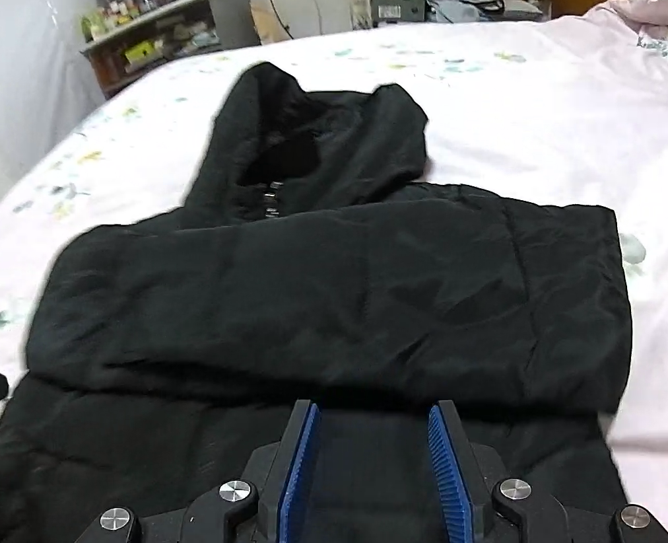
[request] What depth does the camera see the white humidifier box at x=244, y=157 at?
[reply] no white humidifier box in view
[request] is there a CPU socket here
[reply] no
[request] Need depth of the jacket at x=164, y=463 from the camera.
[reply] 213 millimeters
